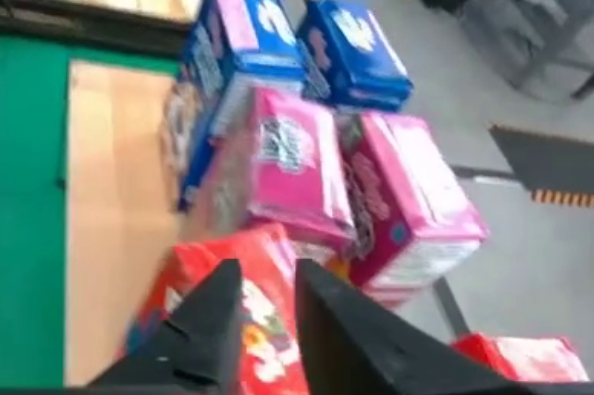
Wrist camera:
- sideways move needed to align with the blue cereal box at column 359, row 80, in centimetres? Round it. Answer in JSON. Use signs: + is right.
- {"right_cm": 5}
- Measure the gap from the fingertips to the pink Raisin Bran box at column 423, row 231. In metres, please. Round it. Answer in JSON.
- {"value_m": 0.11}
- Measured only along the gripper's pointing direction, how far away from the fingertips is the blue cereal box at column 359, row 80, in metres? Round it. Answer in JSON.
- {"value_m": 0.16}
